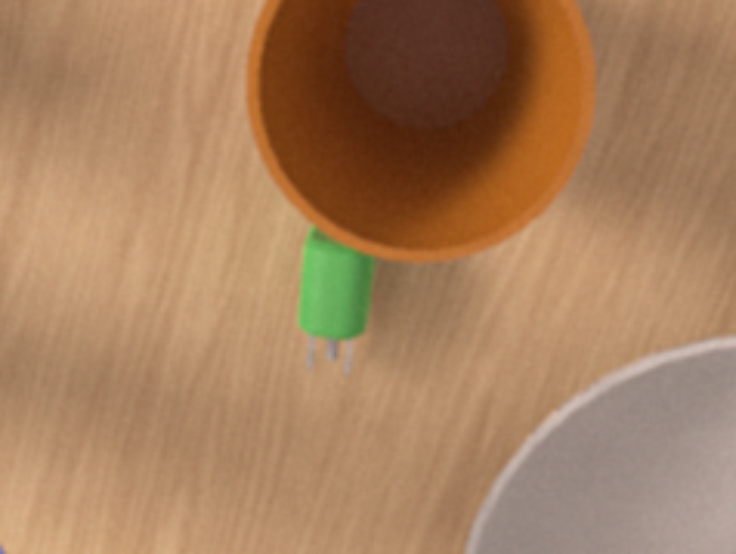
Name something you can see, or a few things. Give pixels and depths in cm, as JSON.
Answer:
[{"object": "cup", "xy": [422, 85], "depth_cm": 39.2}, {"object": "plug", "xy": [335, 295], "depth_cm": 37.8}]

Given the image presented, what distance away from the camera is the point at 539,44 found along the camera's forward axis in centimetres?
33.0

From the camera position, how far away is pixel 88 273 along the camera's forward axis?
1.384ft

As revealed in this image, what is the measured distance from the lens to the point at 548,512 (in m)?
0.42

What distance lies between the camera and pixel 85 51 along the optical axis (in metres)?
0.40

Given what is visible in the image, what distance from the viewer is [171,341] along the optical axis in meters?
0.43

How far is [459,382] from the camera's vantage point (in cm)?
42.5

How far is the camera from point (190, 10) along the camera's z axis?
1.292 ft
